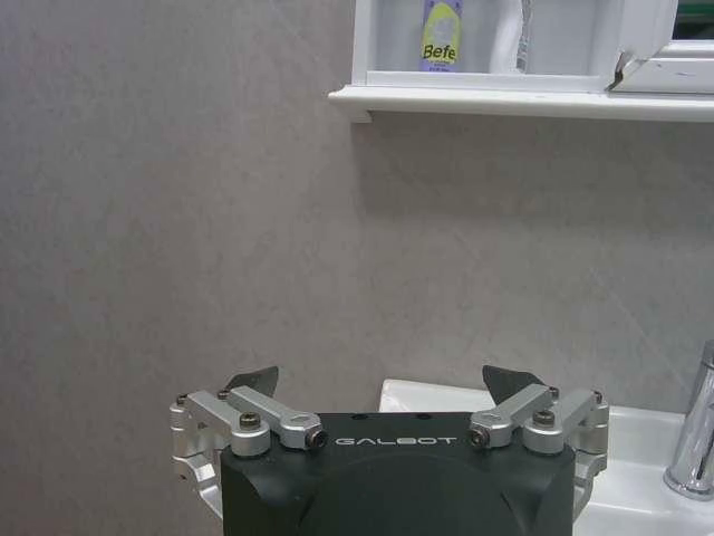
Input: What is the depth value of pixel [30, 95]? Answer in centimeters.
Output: ~65.8 centimeters.
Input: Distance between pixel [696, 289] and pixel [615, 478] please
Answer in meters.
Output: ~0.261 meters.
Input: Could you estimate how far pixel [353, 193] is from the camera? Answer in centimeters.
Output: ~61.3 centimeters.
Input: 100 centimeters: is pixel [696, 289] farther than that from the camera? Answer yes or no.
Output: No.
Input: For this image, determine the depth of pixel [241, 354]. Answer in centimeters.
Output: ~68.5 centimeters.
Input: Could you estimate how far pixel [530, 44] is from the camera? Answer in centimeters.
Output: ~54.5 centimeters.
